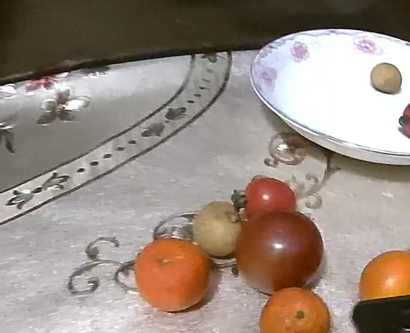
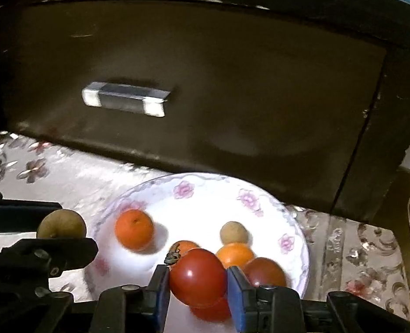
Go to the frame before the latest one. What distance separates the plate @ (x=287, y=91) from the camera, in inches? 13.1 inches
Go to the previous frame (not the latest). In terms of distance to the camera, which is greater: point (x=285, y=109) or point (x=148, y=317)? Point (x=285, y=109)
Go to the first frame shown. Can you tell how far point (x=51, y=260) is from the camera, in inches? 9.2 inches
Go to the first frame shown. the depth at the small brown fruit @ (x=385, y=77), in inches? 13.1 inches
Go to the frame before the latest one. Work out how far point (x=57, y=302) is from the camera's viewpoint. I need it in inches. 8.4 inches
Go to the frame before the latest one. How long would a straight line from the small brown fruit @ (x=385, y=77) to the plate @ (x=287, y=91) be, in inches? 3.2 inches
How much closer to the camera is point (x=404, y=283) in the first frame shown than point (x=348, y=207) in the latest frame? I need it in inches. 4.9 inches
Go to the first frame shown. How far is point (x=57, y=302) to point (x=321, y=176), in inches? 6.9 inches
